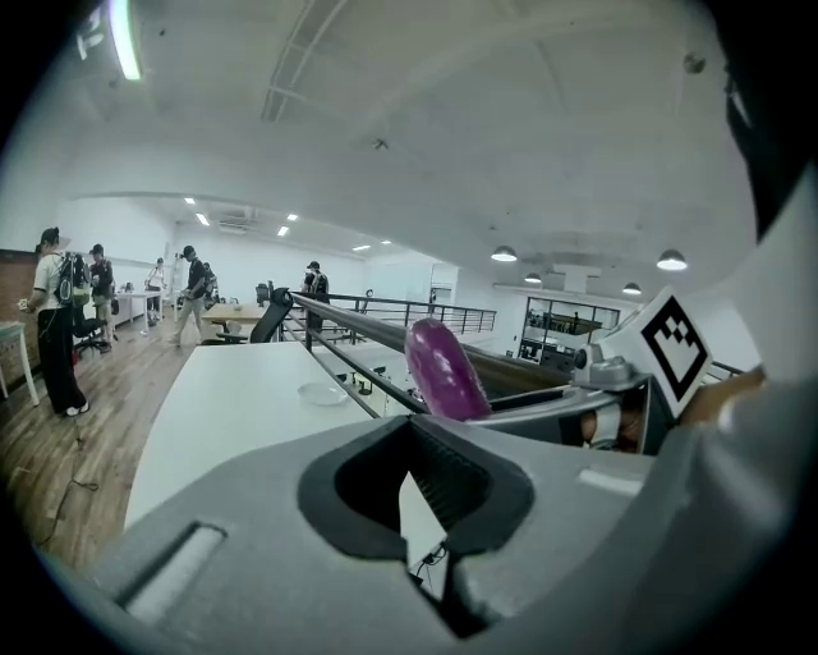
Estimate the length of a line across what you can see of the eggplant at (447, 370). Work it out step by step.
True size: about 4.7 cm
Edges: (417, 386), (468, 360)
Size in the image = sqrt((468 - 417)^2 + (386 - 360)^2) = 57 px
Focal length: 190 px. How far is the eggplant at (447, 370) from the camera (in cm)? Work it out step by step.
Distance = focal length * true size / size in the image = 190 * 4.7 / 57 = 15.7 cm
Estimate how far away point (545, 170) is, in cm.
225.3
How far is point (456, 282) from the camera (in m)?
5.959
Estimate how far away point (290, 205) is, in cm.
223.8
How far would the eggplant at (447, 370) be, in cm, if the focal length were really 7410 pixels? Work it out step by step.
Distance = focal length * true size / size in the image = 7410 * 4.7 / 57 = 611.0 cm
